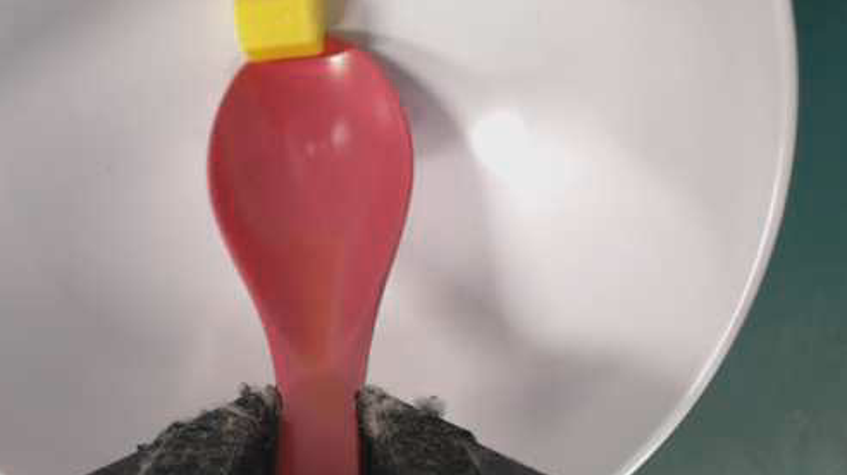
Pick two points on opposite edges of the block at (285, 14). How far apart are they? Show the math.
True span ≈ 1.5 cm
Edges: (236, 20), (323, 11)
Span in pixels = √((323 - 236)² + (20 - 11)²) = 87 px
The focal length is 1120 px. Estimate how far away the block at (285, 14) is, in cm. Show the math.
Distance from the camera = focal length × true span / span in pixels = 1120 × 1.5 / 87 = 19.3 cm
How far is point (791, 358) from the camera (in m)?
0.237
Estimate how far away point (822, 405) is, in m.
0.239
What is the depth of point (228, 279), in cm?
22.7
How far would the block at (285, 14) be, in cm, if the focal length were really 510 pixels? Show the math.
Distance from the camera = focal length × true span / span in pixels = 510 × 1.5 / 87 = 8.8 cm
